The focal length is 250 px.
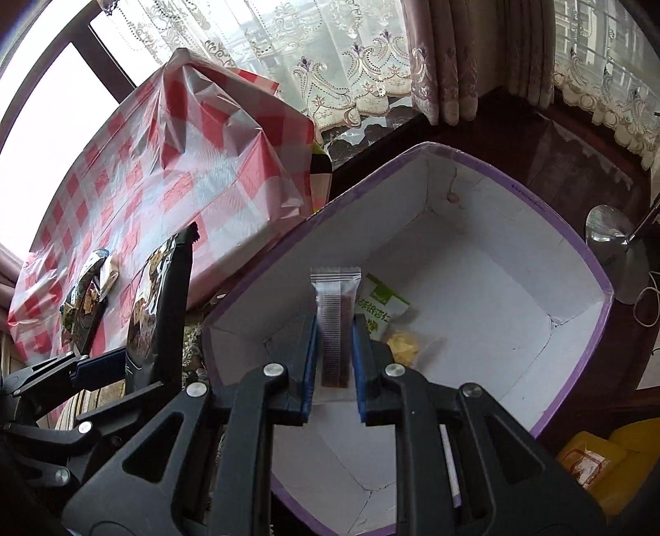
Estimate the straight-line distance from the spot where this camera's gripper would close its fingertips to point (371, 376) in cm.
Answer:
5.4

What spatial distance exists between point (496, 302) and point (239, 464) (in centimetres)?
28.9

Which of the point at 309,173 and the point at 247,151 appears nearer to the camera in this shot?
the point at 247,151

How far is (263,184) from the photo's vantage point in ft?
0.714

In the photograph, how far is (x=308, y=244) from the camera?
9.56 inches

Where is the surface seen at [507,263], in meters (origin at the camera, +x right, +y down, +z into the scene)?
(0.201, 0.007, 0.244)

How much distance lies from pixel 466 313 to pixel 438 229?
112mm

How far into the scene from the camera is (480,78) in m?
0.830

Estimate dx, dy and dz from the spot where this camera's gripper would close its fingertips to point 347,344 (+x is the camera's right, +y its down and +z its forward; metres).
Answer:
(0.005, 0.003, -0.018)

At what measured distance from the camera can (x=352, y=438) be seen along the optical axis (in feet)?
0.739

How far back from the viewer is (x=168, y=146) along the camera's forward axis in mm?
329

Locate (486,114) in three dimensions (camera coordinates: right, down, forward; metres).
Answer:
(0.807, -0.753, 1.011)

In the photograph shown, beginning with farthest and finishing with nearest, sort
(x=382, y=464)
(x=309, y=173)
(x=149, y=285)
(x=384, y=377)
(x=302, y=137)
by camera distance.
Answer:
(x=309, y=173)
(x=302, y=137)
(x=382, y=464)
(x=149, y=285)
(x=384, y=377)

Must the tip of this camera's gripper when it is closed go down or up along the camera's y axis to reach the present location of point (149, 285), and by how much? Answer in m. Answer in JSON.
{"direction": "up", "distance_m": 0.022}

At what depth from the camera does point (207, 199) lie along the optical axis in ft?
0.835

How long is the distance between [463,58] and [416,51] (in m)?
0.178

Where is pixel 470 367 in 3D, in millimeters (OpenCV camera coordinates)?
(142, 115, 221)

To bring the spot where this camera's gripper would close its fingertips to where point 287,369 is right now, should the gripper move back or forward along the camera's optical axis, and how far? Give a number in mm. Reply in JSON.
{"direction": "back", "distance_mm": 47}

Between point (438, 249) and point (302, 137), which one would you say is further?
point (302, 137)

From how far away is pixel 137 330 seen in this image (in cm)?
10.1

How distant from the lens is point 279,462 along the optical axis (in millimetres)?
161

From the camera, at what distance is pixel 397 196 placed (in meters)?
0.268

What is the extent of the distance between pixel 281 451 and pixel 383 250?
0.831ft

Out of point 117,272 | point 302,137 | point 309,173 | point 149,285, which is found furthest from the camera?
point 309,173

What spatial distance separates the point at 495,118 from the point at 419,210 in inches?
47.26

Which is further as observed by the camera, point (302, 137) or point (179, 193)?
point (302, 137)

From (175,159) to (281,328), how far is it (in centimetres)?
31.6
